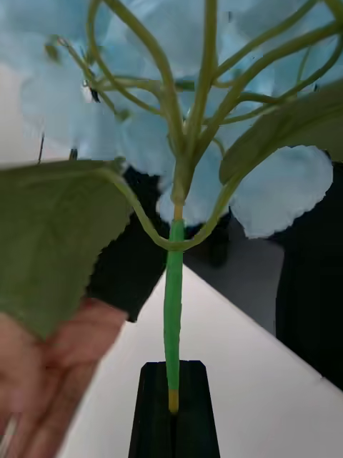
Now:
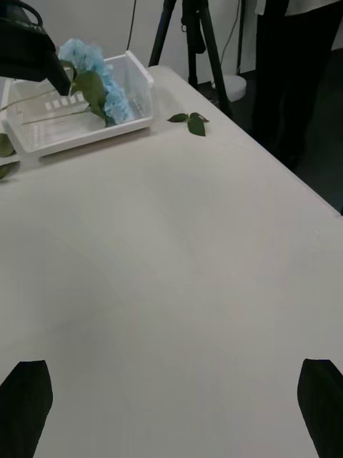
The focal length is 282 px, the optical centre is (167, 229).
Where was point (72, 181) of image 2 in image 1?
out of view
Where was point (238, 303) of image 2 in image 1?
out of view
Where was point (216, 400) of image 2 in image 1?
out of view
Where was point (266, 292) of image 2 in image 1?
out of view
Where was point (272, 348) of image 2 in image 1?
out of view
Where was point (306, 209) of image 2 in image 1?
[279, 375]
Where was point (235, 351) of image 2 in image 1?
out of view
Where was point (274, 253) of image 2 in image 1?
out of view
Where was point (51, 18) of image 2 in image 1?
out of view
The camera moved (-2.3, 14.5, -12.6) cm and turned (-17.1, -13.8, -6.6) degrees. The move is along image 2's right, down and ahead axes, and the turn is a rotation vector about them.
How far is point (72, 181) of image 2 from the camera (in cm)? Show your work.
In image 1: out of view, so can't triangulate
Depth: about 64.4 cm
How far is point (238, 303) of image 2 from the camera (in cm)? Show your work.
In image 1: out of view, so can't triangulate
Depth: about 40.8 cm
